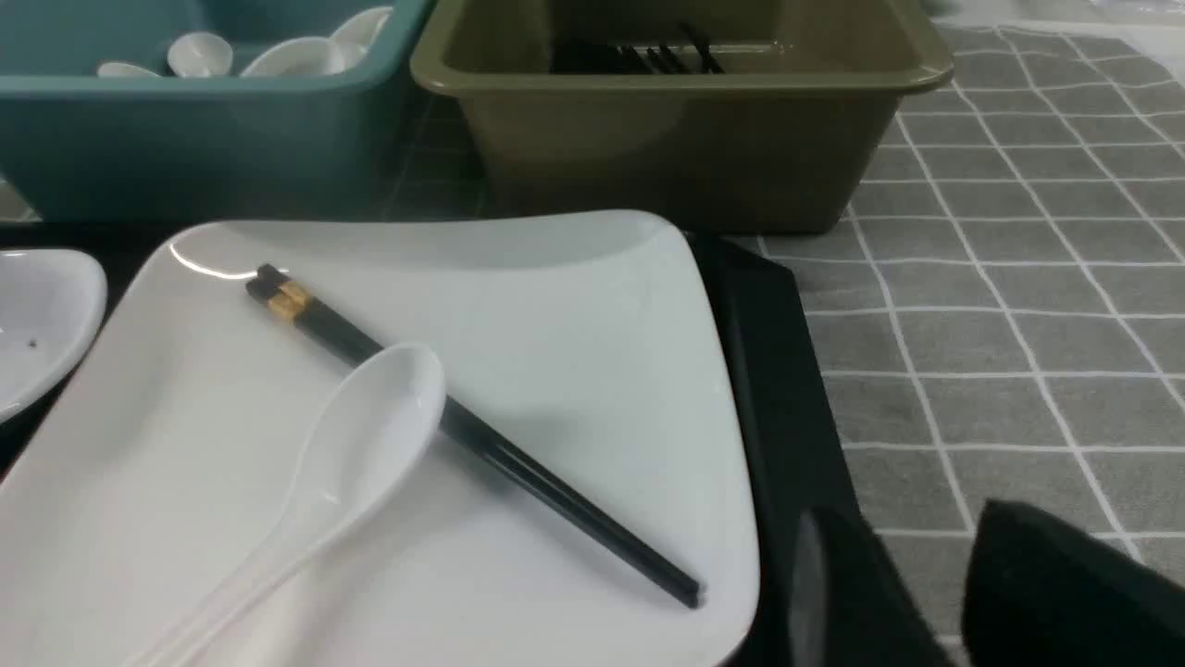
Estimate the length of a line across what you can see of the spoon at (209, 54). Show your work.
Physical size: about 4.2 cm
Endpoints: (167, 54), (232, 54)
Size in the image = 232 - 167 = 65 px
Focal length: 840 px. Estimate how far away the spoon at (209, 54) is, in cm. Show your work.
Distance from the camera = focal length * physical size / size in the image = 840 * 4.2 / 65 = 54.3 cm
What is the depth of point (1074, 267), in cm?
38.6
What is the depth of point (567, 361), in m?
0.339
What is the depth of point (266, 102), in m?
0.356
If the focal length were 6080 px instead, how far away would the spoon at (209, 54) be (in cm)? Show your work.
Distance from the camera = focal length * physical size / size in the image = 6080 * 4.2 / 65 = 392.9 cm
